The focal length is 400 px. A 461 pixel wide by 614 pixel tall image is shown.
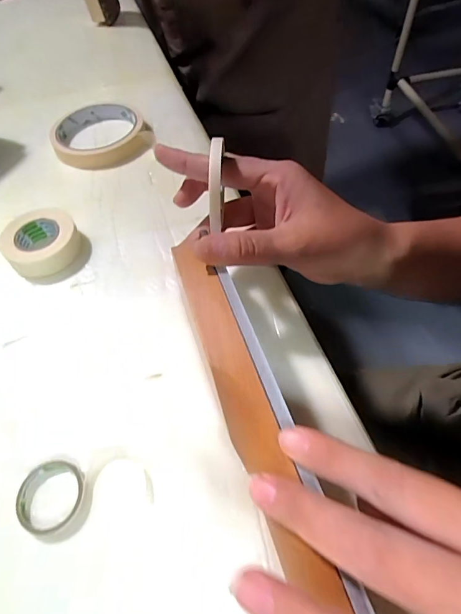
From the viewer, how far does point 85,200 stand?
341 millimetres

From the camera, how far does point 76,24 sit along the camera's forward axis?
549mm

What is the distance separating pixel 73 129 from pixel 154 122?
8.4 cm

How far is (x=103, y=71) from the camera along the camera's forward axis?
0.465 metres

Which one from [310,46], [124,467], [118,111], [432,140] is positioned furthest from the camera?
[432,140]

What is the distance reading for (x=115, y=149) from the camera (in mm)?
362

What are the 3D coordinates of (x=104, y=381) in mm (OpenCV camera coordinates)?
(-79, 46, 251)

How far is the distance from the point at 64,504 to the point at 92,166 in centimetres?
28.5

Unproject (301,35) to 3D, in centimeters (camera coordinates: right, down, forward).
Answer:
(10.2, -39.3, 56.1)

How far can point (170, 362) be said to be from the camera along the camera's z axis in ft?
0.843

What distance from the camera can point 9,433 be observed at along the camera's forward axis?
0.235 meters

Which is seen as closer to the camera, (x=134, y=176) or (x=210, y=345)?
(x=210, y=345)

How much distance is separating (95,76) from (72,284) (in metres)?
0.314

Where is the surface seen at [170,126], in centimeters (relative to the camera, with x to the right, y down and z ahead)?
(-6.3, -18.9, 40.5)

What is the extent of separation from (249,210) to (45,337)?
0.541ft

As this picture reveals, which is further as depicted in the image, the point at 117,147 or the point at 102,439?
the point at 117,147

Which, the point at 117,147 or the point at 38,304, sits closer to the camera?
the point at 38,304

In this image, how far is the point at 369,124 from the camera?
1579 mm

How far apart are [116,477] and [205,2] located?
58.6cm

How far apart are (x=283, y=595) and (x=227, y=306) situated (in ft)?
0.407

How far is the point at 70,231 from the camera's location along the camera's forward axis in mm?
307

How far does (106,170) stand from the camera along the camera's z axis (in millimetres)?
365

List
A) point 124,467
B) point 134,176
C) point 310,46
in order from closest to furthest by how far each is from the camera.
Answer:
1. point 124,467
2. point 134,176
3. point 310,46
